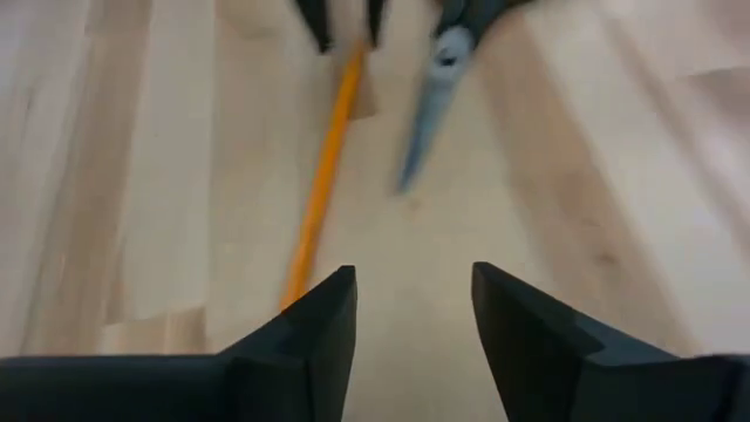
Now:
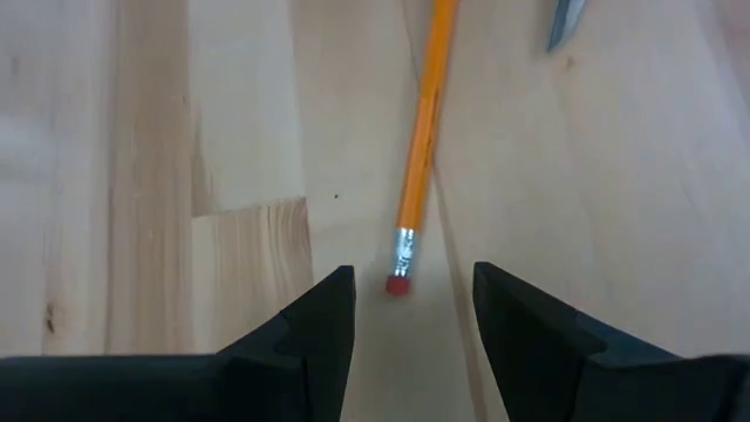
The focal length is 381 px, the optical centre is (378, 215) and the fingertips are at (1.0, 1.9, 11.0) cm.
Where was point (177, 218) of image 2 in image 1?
[91, 327]
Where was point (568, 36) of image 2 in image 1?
[415, 179]
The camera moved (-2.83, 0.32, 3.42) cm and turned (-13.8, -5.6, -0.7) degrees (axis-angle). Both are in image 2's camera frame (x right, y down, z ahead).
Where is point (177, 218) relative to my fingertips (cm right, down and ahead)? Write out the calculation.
Same point in image 1: (91, 327)
Lens distortion: small, but the point shifts too little to triangulate reliably
Depth ≈ 12.4 cm
Right of the camera = (x - centre x) × depth / focal length = (177 - 378) × 12.4 / 381 = -6.5 cm
Down from the camera = (y - centre y) × depth / focal length = (218 - 215) × 12.4 / 381 = 0.1 cm
From the fingertips = (right, down, depth) - fingertips = (-6.5, 0.1, 12.4) - (1.0, 1.9, 11.0) = (-7.5, -1.8, 1.4) cm
Would closing now pinch that exact spot? no
